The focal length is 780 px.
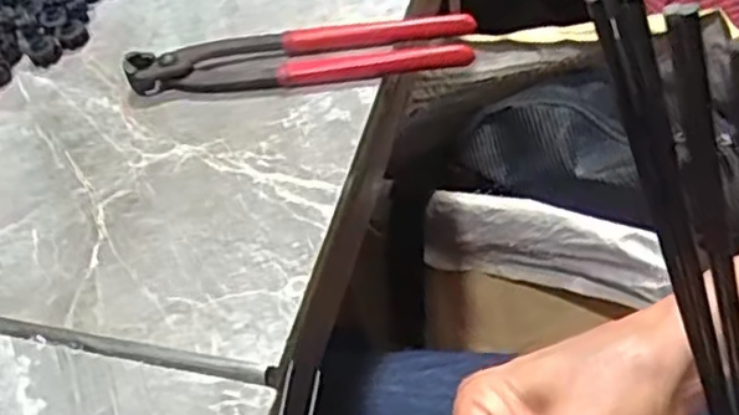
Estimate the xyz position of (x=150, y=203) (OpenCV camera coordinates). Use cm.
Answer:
(-11.6, -0.2, 41.9)

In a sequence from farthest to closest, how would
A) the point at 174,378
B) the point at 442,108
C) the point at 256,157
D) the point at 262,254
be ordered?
the point at 442,108 → the point at 256,157 → the point at 262,254 → the point at 174,378

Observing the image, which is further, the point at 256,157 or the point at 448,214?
the point at 448,214

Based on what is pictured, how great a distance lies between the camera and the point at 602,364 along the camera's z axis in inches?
11.44

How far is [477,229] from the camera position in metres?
0.661

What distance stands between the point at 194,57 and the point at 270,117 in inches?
2.46

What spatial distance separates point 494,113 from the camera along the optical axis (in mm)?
665

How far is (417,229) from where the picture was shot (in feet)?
2.262

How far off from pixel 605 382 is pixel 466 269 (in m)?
0.429

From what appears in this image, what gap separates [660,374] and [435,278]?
0.439m

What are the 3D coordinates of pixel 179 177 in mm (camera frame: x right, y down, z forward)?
(-103, -16, 428)

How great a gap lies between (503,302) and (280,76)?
1.246 ft

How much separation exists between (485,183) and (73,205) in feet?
1.189

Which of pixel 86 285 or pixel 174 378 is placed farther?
pixel 86 285

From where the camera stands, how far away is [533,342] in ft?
2.498

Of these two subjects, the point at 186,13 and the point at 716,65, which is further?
the point at 716,65

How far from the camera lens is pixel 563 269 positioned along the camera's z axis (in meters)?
0.643

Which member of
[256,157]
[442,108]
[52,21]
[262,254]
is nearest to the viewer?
[262,254]

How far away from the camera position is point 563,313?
2.475 ft

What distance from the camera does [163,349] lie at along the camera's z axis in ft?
1.188

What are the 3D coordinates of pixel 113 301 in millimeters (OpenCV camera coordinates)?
(-125, 46, 382)

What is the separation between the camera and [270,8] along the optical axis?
19.59 inches

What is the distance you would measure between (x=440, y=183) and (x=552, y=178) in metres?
0.105
